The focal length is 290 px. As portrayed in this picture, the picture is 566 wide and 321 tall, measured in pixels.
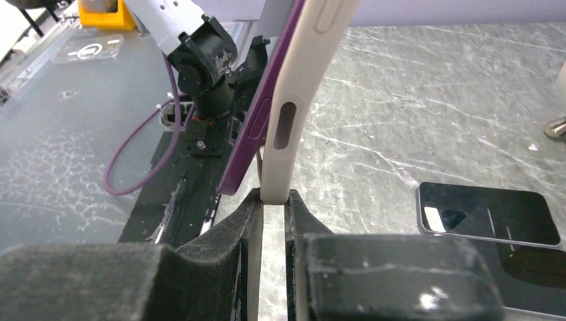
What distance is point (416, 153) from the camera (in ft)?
1.368

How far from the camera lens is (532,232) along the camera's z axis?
12.87 inches

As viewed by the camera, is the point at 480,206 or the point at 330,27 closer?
the point at 330,27

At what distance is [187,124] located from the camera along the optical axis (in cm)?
47.7

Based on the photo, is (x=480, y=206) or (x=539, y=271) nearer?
(x=539, y=271)

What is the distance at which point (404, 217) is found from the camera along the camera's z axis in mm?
363

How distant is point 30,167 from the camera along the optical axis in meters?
0.470

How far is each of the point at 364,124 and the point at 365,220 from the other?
0.535ft

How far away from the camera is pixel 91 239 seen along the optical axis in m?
0.381

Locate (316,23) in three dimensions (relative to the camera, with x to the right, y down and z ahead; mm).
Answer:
(7, -32, 68)

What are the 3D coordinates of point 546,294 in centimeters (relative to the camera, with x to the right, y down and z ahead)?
(26.3, 13.7, 29.2)

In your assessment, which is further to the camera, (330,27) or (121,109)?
(121,109)

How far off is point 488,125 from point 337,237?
19.76 inches

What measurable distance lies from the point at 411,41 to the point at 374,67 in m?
0.114

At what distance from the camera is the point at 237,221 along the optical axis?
0.321 ft

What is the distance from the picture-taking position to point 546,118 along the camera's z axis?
1.416 ft

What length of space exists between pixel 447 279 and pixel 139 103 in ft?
1.957
